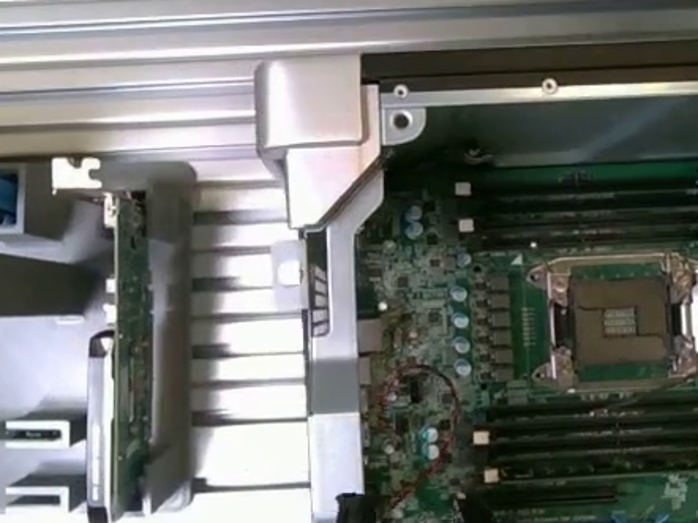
what depth is the point at <351, 7> at
[meters]
0.389
How far is the point at <340, 122> from me, looking through this camera? [meters]
0.207
Tell me the distance between the point at <351, 7> and the point at <185, 331>. [meters]
0.223
How far is the point at <599, 152> from where the picture was taken? [meters]
0.336
